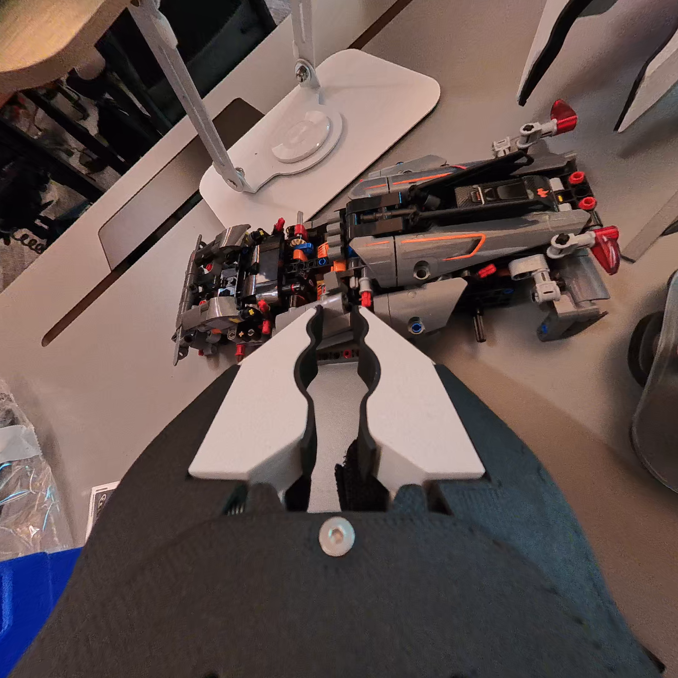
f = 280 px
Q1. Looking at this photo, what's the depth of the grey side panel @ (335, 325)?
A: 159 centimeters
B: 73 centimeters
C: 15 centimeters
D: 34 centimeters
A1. C

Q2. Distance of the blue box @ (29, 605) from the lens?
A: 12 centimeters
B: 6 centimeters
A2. A

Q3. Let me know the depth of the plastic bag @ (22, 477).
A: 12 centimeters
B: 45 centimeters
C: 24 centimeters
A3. C

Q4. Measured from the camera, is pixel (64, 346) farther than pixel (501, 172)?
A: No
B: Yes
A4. B

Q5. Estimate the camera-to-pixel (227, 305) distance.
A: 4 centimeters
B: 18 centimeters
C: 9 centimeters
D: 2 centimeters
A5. B

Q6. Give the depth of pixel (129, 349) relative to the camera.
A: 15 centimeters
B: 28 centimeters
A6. B

